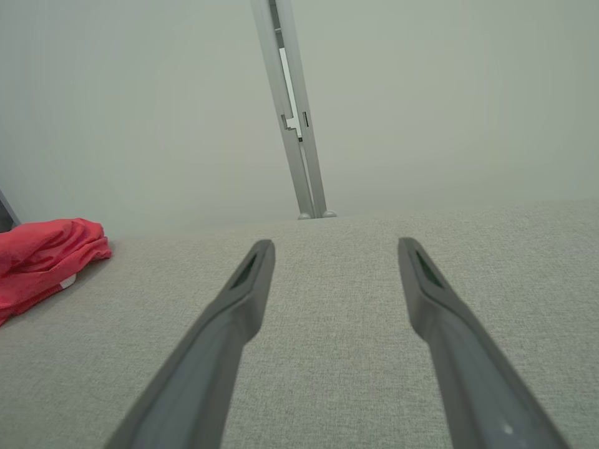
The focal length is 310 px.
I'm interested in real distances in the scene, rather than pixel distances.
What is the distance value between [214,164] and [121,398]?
65.4cm

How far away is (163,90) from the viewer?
2.530 ft

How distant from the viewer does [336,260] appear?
0.367 metres

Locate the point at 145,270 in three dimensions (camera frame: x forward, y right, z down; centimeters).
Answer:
(44.6, -21.5, 6.5)

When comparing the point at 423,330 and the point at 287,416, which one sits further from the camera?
the point at 287,416

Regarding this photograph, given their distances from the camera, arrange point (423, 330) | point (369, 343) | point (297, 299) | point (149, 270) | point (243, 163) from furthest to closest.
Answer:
1. point (243, 163)
2. point (149, 270)
3. point (297, 299)
4. point (369, 343)
5. point (423, 330)

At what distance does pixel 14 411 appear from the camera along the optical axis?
0.278m

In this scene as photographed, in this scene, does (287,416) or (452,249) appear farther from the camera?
(452,249)

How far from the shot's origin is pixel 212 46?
0.701m

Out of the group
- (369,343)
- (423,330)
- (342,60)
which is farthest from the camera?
(342,60)

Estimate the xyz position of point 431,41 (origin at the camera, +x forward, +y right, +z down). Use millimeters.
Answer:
(605, 271, -377)

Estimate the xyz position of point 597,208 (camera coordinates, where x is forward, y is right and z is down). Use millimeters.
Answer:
(368, 394, -21)

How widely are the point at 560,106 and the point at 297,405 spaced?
77.9 cm

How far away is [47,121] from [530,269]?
114.6 cm

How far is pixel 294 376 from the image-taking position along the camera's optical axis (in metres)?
0.241

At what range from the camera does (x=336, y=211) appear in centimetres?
82.5

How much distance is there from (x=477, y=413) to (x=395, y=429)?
17.0 cm

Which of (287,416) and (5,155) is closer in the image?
(287,416)

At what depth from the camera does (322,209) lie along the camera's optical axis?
2.738ft

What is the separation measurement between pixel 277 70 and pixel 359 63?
0.600 ft

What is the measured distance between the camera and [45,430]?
0.254 m

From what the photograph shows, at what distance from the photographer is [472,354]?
0.210 feet

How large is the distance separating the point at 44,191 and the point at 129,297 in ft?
2.824
